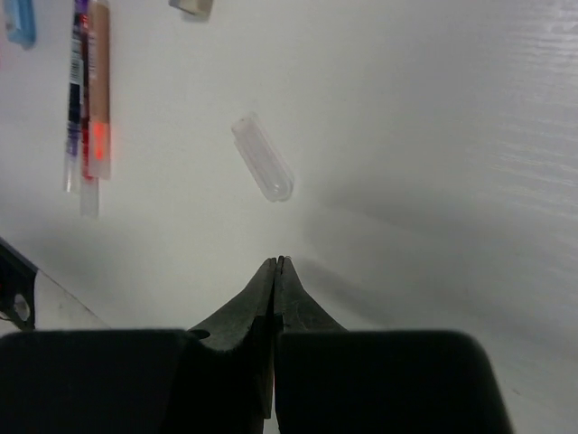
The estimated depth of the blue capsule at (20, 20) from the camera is 28 centimeters.
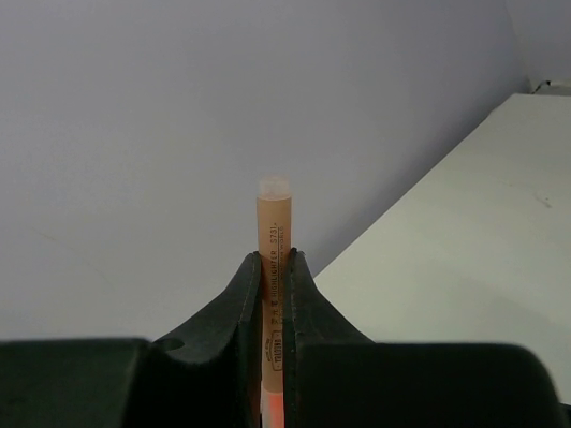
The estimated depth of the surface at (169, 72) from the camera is 33 centimeters.
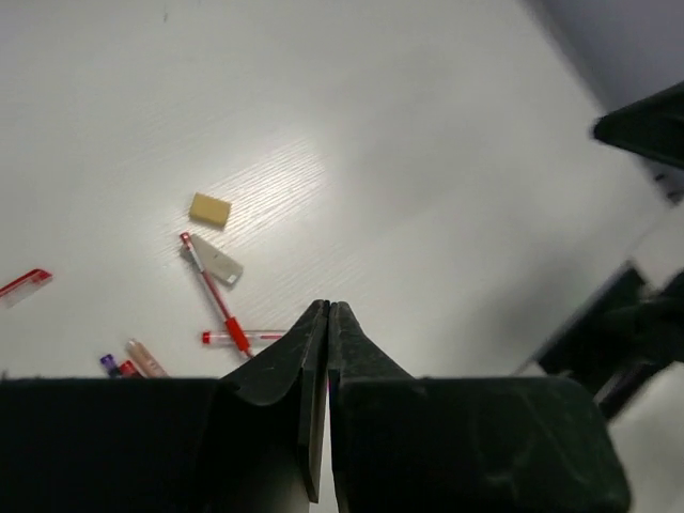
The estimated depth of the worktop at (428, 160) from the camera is 46 centimeters.
